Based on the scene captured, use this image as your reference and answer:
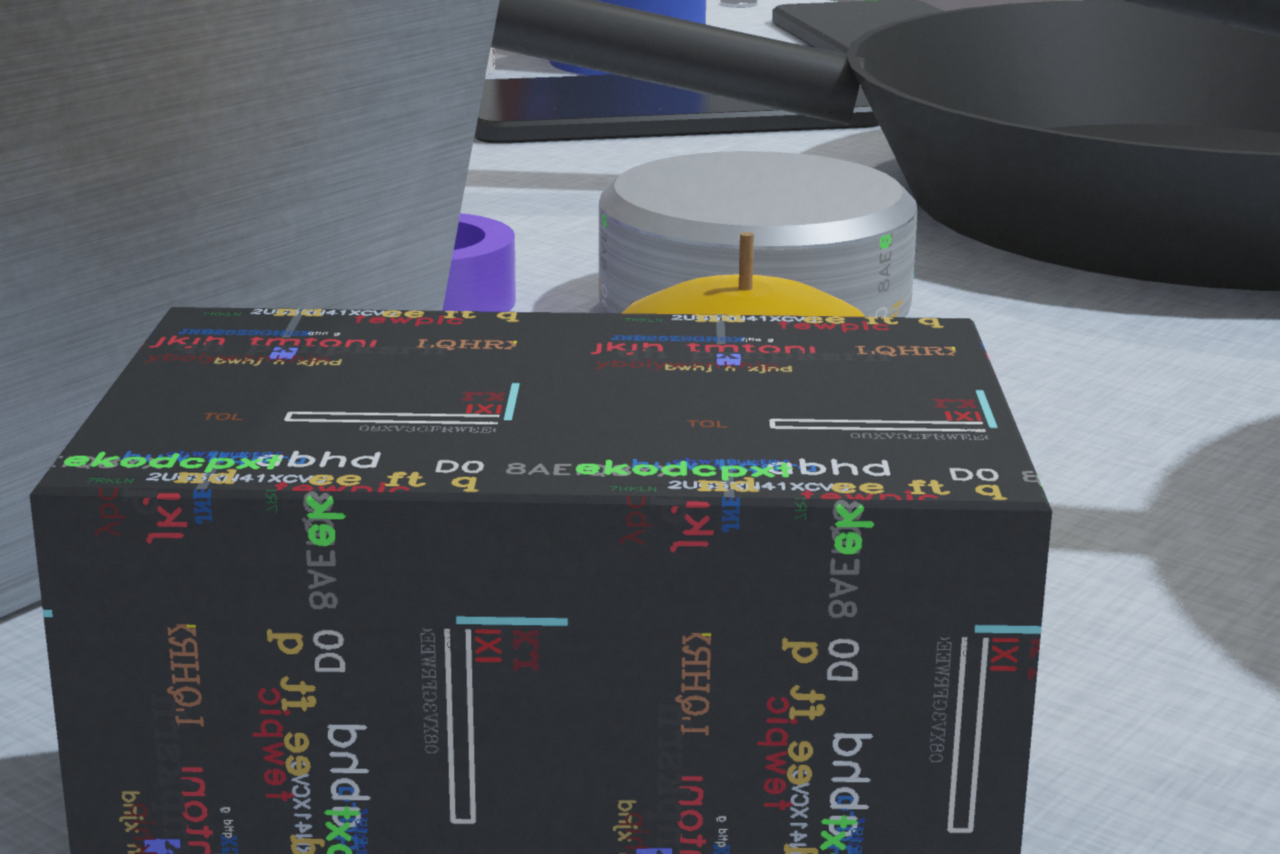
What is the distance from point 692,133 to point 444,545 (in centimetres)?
50.7

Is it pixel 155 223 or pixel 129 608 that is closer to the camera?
pixel 129 608

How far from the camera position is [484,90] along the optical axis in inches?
30.28

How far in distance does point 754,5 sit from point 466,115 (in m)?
0.60

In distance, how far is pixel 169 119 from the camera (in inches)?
13.75

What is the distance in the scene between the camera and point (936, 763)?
0.26 meters

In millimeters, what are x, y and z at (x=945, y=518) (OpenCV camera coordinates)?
(37, 11, 244)

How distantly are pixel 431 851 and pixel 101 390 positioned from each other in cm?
14.1

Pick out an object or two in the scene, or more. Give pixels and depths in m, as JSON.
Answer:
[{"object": "box", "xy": [545, 587], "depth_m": 0.249}, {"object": "phone", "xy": [627, 111], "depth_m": 0.738}]

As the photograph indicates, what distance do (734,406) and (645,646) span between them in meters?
0.04

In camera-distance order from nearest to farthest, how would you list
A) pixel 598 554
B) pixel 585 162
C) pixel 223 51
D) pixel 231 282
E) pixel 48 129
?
pixel 598 554 < pixel 48 129 < pixel 223 51 < pixel 231 282 < pixel 585 162

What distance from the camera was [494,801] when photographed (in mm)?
261

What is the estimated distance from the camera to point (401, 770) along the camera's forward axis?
0.26 m

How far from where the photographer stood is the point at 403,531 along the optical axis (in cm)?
24.7

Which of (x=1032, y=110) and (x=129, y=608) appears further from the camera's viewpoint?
(x=1032, y=110)

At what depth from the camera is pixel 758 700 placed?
0.25m

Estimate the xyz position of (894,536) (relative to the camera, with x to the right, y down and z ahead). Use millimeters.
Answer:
(31, 13, 246)

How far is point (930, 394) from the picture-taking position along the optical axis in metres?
0.28
